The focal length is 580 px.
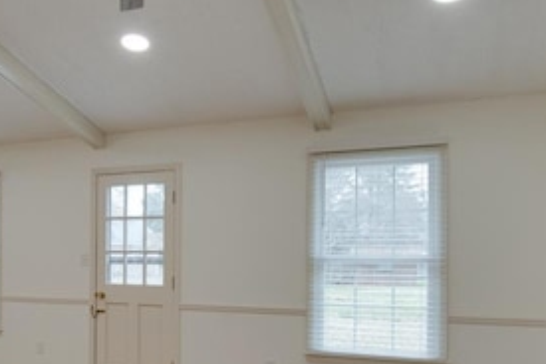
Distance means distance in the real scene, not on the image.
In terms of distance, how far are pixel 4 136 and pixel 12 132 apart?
16 centimetres

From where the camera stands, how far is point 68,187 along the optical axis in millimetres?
5515

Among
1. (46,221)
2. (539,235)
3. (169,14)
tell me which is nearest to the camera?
(169,14)

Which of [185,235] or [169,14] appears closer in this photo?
[169,14]

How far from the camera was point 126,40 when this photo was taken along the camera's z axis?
13.2 feet

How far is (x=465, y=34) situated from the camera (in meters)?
3.99

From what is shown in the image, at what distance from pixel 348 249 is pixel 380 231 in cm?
27

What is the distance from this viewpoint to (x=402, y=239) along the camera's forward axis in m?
4.73

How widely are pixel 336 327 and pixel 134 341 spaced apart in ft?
6.12

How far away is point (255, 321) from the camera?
491cm

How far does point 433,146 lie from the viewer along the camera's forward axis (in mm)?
4765

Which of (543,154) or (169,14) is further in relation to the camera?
(543,154)

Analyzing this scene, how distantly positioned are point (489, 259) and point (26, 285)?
4.18 meters

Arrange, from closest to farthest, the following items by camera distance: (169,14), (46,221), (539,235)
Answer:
1. (169,14)
2. (539,235)
3. (46,221)

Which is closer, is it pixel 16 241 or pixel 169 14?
pixel 169 14

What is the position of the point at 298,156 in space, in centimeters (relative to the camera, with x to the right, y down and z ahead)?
(17, -19, 500)

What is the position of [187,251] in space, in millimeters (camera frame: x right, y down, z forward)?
(-785, 630, 5148)

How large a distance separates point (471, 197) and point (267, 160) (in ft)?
5.14

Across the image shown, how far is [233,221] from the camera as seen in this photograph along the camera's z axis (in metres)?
5.08

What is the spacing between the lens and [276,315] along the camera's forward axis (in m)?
4.87

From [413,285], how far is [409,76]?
1.53m

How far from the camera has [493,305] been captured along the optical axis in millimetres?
4544

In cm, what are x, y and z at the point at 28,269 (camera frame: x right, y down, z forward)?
(-251, 88, 552)
